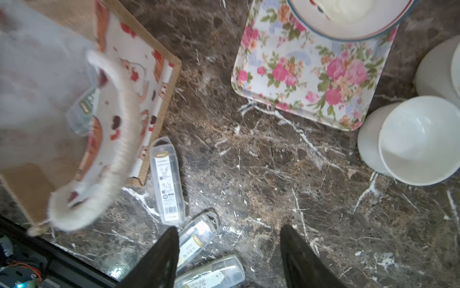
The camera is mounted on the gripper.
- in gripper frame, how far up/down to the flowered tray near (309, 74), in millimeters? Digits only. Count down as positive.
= -64
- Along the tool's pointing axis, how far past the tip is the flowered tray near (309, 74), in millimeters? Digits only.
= 217
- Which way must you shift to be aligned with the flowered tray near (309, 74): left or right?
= right
